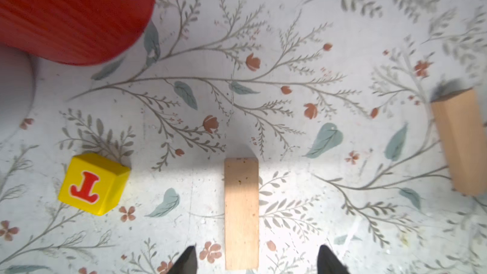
need width of the plank at (241,168)
A: 24 millimeters
B: 11 millimeters
A
Measure longest side of the plank at (241,168).
A: 54 millimeters
B: 76 millimeters
B
Depth to the plank at (241,168), please.
A: 279 millimeters
B: 74 millimeters
C: 144 millimeters
C
How do the red cylindrical pencil cup at (69,10) and the yellow block at (96,178) compare, which is closer to the camera?
A: the red cylindrical pencil cup
B: the yellow block
A
